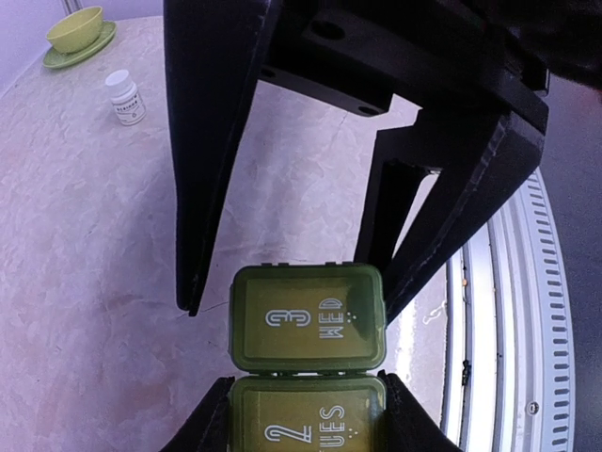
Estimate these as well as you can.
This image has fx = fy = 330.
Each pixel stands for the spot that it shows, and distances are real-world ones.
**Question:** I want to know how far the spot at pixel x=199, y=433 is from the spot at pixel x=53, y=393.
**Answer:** Around 9.3 inches, point to point.

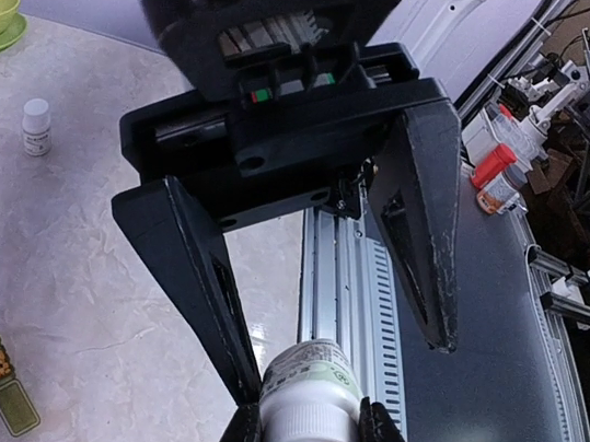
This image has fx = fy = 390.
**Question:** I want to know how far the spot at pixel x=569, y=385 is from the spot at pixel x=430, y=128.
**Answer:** Around 27.5 inches, point to point.

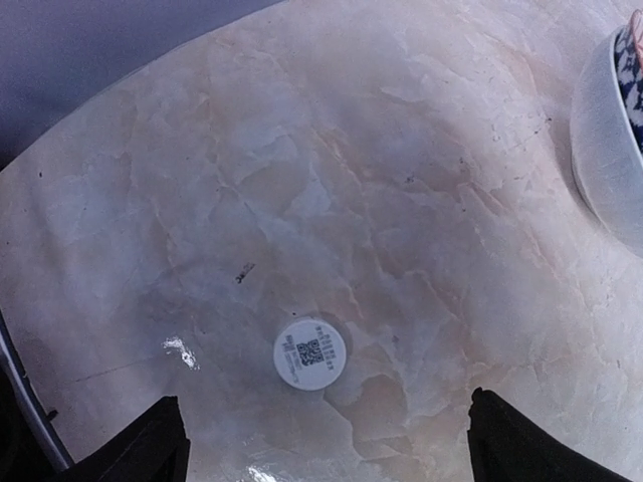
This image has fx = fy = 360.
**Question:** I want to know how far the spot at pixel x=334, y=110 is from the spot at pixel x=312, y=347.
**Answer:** Around 3.8 inches, point to point.

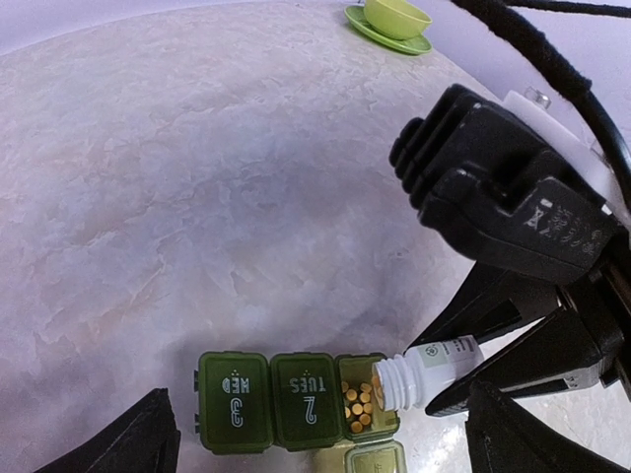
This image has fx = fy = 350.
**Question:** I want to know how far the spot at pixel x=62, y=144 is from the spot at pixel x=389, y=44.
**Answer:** Around 16.9 inches, point to point.

